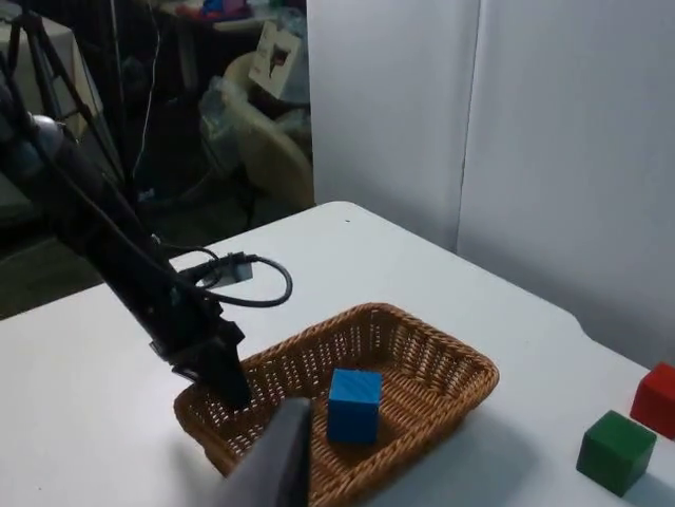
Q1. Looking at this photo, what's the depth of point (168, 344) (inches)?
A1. 24 in or so.

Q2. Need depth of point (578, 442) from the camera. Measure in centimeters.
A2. Somewhere near 68 cm.

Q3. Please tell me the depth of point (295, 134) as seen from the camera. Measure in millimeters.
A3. Maybe 2120 mm.

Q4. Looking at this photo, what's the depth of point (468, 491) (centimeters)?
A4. 62 cm.

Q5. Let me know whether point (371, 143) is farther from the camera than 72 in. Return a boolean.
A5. false

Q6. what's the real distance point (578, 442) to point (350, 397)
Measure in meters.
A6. Best guess: 0.25 m.

